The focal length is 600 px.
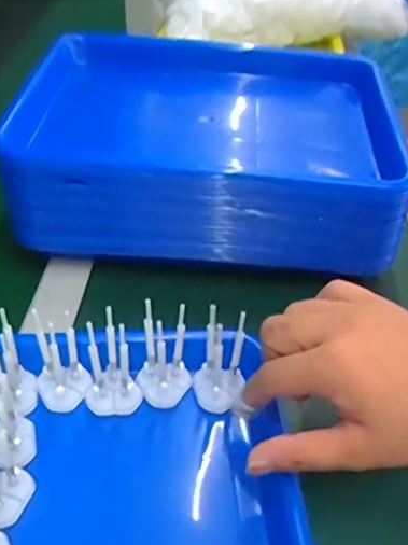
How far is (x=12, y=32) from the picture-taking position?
1772 millimetres

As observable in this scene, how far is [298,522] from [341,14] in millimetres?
685

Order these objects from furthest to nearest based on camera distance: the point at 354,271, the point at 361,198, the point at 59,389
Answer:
1. the point at 354,271
2. the point at 361,198
3. the point at 59,389

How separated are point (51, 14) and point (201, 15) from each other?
43.58 inches

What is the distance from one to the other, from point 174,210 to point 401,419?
0.801 feet

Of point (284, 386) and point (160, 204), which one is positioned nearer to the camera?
point (284, 386)

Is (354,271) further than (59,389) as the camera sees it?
Yes

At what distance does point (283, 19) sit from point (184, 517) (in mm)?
658

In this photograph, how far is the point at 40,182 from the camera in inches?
18.42

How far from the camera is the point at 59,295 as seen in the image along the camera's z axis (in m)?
0.50

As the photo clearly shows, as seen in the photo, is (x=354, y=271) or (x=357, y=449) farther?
(x=354, y=271)

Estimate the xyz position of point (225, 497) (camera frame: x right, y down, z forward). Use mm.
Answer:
(14, 141, 374)

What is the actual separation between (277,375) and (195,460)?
9.2cm

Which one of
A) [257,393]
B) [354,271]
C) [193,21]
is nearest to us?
[257,393]

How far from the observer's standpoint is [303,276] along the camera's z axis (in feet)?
1.70

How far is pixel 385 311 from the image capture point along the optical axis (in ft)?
1.21

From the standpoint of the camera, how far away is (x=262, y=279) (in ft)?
1.74

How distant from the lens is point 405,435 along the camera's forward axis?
0.33 meters

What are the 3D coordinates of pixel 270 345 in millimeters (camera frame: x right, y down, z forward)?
(41, 45, 372)

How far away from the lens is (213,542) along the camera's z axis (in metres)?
0.36

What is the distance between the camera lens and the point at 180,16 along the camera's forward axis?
798 mm

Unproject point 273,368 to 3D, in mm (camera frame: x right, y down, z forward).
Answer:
(41, 57, 357)

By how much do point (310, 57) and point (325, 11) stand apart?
205mm
